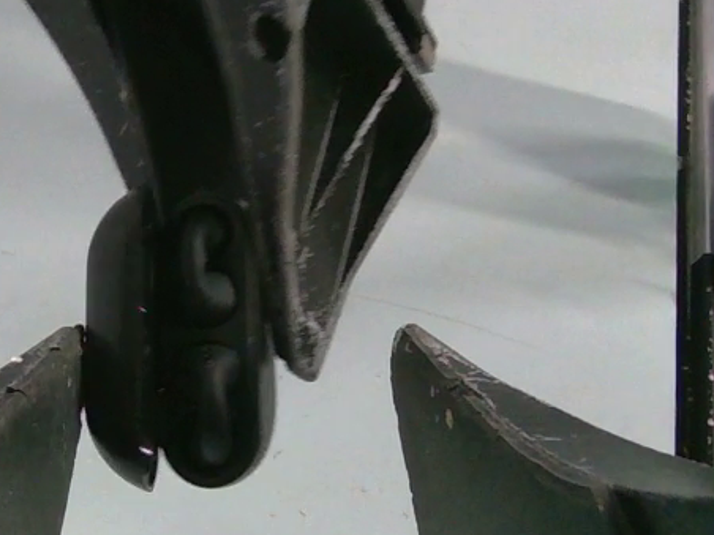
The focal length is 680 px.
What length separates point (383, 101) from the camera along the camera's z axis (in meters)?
0.176

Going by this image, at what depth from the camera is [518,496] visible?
0.086 meters

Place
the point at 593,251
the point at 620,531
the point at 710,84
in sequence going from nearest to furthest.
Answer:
1. the point at 620,531
2. the point at 593,251
3. the point at 710,84

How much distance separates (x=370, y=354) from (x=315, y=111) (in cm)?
31.5

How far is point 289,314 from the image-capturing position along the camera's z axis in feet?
0.516

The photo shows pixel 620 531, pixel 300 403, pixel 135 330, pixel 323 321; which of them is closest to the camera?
pixel 620 531

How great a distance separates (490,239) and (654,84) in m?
0.232

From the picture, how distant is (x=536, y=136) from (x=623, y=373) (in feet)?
0.657

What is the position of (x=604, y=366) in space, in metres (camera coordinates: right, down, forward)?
(0.163, 0.067, 0.491)

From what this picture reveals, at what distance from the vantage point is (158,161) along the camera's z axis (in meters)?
0.159

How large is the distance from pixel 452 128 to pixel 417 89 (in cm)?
39.9

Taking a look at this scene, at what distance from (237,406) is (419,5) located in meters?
0.112

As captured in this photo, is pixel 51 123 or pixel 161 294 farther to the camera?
pixel 51 123

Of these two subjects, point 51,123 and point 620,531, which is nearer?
point 620,531

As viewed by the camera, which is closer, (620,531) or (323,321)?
(620,531)

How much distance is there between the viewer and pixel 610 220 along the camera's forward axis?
1.808 ft

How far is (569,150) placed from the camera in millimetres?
576

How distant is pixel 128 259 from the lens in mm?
147

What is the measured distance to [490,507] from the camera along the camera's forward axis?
9.5 centimetres

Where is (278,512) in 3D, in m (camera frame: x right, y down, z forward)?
(-0.048, 0.147, 0.407)

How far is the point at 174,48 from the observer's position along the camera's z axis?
0.498ft

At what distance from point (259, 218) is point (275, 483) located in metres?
0.300

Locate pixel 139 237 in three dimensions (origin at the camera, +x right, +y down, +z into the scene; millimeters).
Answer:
(-50, -7, 150)
